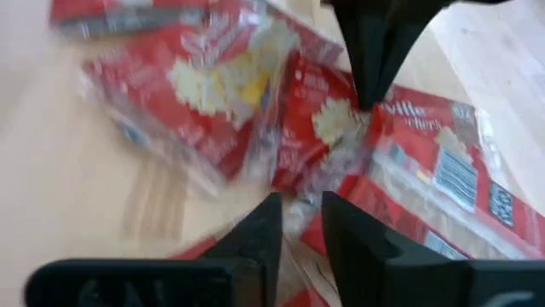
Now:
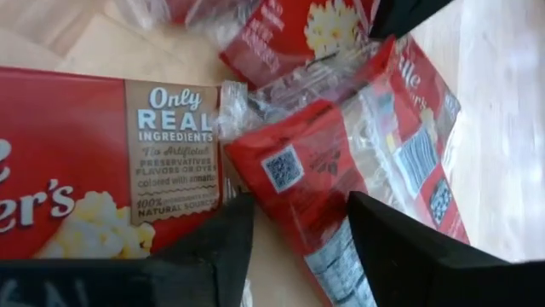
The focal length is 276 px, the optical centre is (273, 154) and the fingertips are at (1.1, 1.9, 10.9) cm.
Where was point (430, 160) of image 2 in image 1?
[468, 173]
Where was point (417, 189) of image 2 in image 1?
[472, 203]
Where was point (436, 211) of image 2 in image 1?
[501, 214]
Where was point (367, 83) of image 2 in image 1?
[374, 147]
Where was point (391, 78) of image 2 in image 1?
[391, 130]
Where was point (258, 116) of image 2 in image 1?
[312, 207]
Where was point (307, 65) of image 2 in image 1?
[326, 156]
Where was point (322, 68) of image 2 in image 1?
[337, 153]
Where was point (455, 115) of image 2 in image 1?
[472, 116]
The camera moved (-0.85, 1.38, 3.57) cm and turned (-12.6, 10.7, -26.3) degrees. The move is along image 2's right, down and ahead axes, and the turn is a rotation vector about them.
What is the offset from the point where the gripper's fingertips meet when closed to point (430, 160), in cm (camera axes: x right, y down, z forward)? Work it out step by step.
Same point in image 1: (468, 173)
Lens distortion: small
With the camera's turn undone = (468, 173) rotated by (12.6, -10.7, 26.3) degrees = (386, 179)
Shift in x = 386 - 430 = -44 px
Pixels from centre = 386 - 273 = 113 px
Depth = (focal length * move right - pixels from centre * move ahead) / shift = (276 * (-0.85) - 113 * 3.57) / (-44) = (-234.6 - 403.41) / (-44) = -638.01 / (-44) = 14.5 cm
Right of the camera = (x - centre x) * depth / focal length = (430 - 273) * 14.5 / 276 = 8.2 cm
Down from the camera = (y - centre y) * depth / focal length = (160 - 154) * 14.5 / 276 = 0.3 cm
Offset = (right, down, depth) - fingertips = (8.2, 0.3, 14.5) - (1.1, 1.9, 10.9) = (7.1, -1.6, 3.6) cm
Between the fingers? no
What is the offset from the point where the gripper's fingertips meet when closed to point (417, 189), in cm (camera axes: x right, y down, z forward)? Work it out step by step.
Same point in image 1: (472, 203)
Lens distortion: small
With the camera's turn undone = (472, 203) rotated by (12.6, -10.7, 26.3) degrees = (375, 203)
Shift in x = 375 - 417 = -42 px
Pixels from centre = 375 - 273 = 102 px
Depth = (focal length * move right - pixels from centre * move ahead) / shift = (276 * (-0.85) - 102 * 3.57) / (-42) = (-234.6 - 364.14) / (-42) = -598.74 / (-42) = 14.3 cm
Right of the camera = (x - centre x) * depth / focal length = (417 - 273) * 14.3 / 276 = 7.5 cm
Down from the camera = (y - centre y) * depth / focal length = (189 - 154) * 14.3 / 276 = 1.8 cm
Offset = (right, down, depth) - fingertips = (7.5, 1.8, 14.3) - (1.1, 1.9, 10.9) = (6.4, -0.1, 3.4) cm
Between the fingers? no
